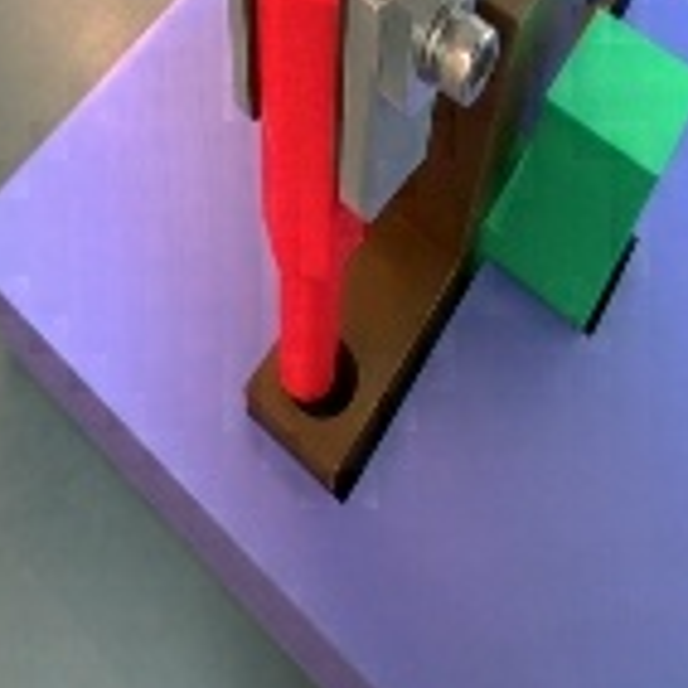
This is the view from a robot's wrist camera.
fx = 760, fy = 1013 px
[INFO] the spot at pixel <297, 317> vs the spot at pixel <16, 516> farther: the spot at pixel <16, 516>
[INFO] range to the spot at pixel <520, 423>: 0.21 meters
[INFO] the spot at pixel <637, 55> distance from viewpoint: 0.19 meters
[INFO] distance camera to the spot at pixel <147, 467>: 0.22 meters
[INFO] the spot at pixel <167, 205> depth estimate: 0.23 meters
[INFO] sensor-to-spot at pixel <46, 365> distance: 0.23 meters
